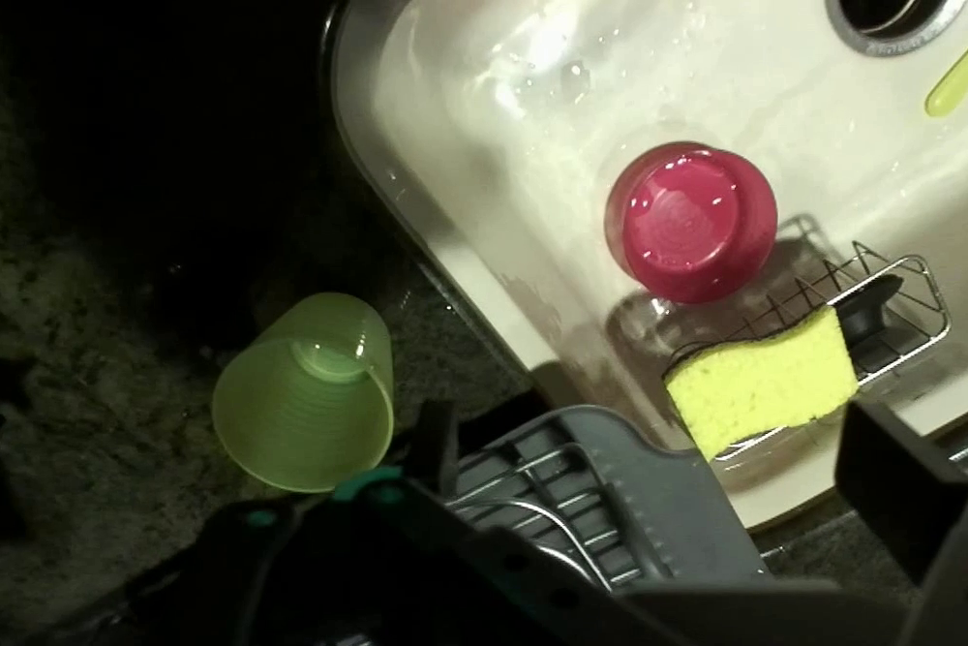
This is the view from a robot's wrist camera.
Tell me the width of the pink bowl @ <690, 224> in the real world. Tell me briefly. Answer: The pink bowl @ <690, 224>: about 13.3 cm.
In this image, which is closer: the yellow cup @ <313, 406> or the yellow sponge @ <761, 382>? Tell me briefly. Answer: Closer: the yellow cup
How far into the scene is the pink bowl @ <690, 224>, counting from the camera? Answer in a sentence. Answer: The depth is 57.8 cm.
